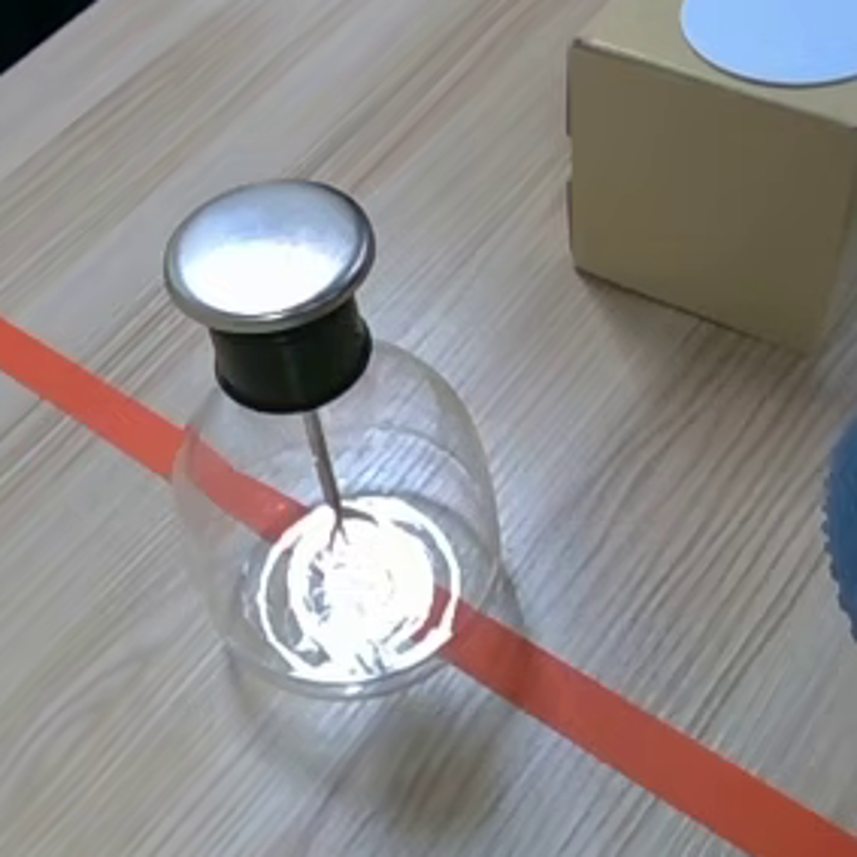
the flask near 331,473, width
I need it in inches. 3.2 in.
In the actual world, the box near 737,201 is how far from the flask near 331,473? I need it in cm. 17.2 cm.
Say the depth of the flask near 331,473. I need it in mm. 312 mm.
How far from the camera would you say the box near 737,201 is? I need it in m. 0.382 m.
